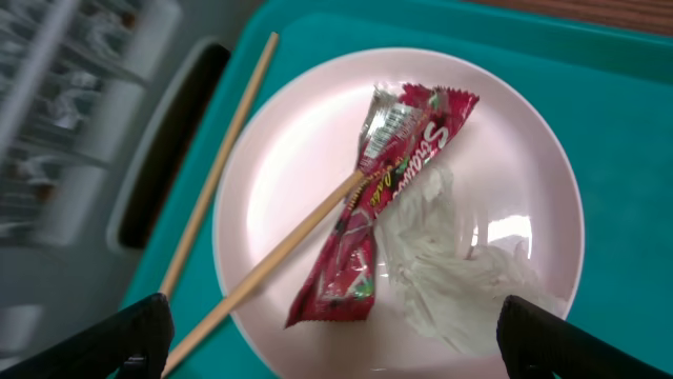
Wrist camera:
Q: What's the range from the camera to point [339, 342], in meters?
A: 0.185 m.
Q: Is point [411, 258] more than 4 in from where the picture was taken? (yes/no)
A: Yes.
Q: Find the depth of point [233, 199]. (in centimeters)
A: 20.7 cm.
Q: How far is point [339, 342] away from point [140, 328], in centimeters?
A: 12.6 cm.
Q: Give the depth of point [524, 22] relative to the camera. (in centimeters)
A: 17.9 cm.
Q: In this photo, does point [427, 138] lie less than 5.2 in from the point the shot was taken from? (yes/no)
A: No.
